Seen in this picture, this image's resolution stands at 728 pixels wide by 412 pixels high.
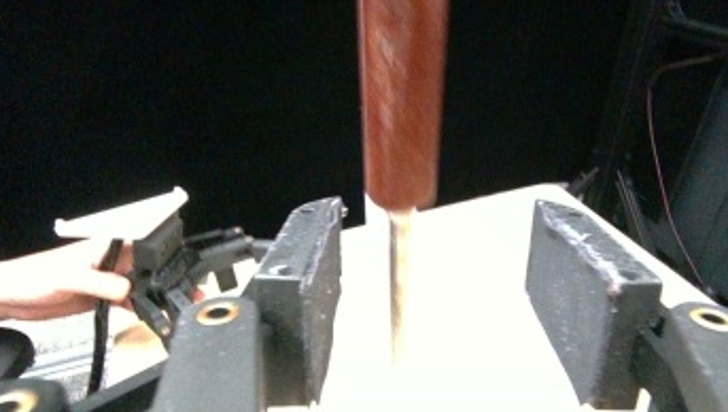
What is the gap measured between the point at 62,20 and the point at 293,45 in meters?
0.41

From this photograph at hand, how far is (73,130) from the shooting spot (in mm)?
931

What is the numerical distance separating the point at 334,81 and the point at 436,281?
2.156 ft

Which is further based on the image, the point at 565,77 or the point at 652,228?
the point at 652,228

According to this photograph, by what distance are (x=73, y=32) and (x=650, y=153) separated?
1524mm

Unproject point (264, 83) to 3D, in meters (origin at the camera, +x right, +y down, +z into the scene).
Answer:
(-0.213, -0.263, 1.002)

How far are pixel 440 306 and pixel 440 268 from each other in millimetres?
62

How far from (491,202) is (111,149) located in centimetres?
77.7

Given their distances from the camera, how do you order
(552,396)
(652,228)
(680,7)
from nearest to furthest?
1. (552,396)
2. (680,7)
3. (652,228)

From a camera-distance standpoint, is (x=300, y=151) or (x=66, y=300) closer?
(x=66, y=300)

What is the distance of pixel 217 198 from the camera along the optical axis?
109.8cm

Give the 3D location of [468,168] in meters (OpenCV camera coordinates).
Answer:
(0.298, -0.106, 1.302)

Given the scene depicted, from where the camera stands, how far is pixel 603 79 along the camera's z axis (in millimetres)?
1321

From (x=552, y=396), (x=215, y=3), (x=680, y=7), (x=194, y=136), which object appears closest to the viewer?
(x=552, y=396)

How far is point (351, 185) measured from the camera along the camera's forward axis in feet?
3.92

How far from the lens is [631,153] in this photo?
143.9 cm

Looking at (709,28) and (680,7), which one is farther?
(680,7)

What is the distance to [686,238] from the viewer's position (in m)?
1.35

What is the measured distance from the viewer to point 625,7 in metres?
1.23

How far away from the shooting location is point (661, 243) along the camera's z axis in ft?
4.71

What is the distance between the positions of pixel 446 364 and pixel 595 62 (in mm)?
1174

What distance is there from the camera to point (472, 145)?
1266 mm

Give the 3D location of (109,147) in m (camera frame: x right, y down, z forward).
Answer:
(-0.519, -0.120, 0.968)
